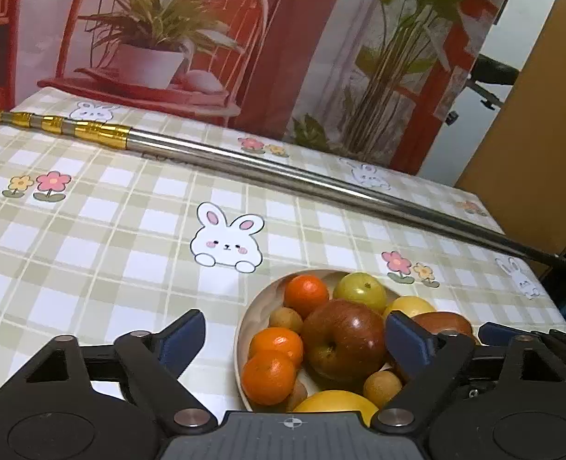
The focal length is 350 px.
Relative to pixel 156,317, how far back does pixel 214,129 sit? 27.4 cm.
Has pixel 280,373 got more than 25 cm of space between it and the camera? No.
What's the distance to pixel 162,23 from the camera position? 55.2 cm.
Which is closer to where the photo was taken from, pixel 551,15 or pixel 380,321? Pixel 380,321.
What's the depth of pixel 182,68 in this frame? 62.6 cm.
